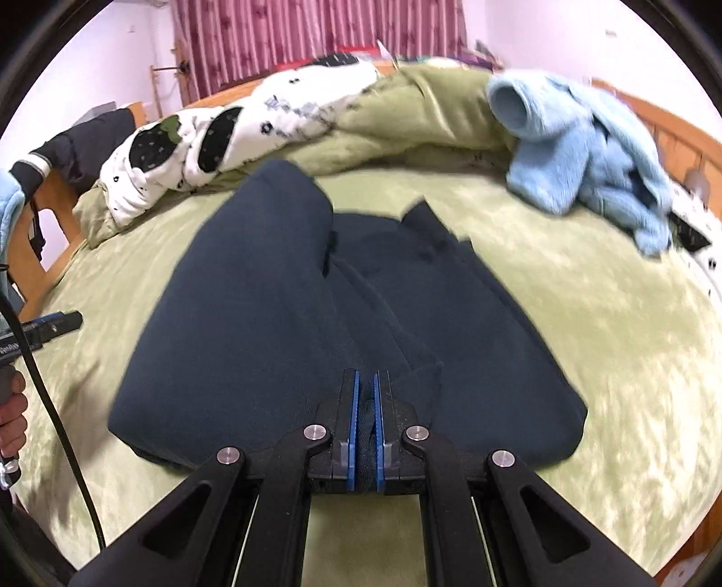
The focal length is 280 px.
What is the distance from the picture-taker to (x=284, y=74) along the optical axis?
0.44 metres

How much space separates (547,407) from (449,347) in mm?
85

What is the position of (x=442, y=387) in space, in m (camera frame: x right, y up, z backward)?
(0.050, -0.052, -0.175)

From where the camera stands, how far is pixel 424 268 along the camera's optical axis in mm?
271

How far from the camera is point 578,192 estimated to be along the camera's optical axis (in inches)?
16.26

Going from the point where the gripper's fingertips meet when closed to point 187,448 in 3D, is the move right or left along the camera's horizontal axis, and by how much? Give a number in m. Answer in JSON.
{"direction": "left", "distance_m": 0.099}

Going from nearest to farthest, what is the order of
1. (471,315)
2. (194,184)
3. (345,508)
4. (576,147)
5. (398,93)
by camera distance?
1. (345,508)
2. (471,315)
3. (576,147)
4. (398,93)
5. (194,184)

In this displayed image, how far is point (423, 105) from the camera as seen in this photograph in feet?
1.37

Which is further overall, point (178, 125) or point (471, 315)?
point (178, 125)

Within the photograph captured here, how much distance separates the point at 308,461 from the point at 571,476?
198mm

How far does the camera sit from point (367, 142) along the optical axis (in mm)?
482

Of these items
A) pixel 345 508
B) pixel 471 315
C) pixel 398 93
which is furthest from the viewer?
pixel 398 93

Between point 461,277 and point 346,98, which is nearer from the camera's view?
point 461,277

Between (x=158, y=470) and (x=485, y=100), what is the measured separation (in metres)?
0.68

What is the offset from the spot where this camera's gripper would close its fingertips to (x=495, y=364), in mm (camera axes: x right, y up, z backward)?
(88, -3, -47)

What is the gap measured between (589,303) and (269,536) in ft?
1.15

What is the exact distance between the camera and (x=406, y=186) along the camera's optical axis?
0.47 m

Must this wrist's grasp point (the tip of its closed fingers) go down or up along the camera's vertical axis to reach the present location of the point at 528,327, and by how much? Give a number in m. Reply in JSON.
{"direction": "up", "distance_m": 0.021}

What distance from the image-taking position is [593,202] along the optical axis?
392 millimetres

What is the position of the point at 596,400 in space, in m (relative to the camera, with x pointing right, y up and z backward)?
(0.201, -0.081, -0.171)

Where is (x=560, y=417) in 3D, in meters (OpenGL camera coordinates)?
(0.124, -0.070, -0.136)

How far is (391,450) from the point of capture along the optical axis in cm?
7.4

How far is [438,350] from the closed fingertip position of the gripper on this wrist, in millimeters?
86

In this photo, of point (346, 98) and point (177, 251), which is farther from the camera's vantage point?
point (346, 98)

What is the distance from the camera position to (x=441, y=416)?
0.16 m

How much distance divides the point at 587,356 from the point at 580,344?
0.052ft

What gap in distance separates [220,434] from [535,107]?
1.784 ft
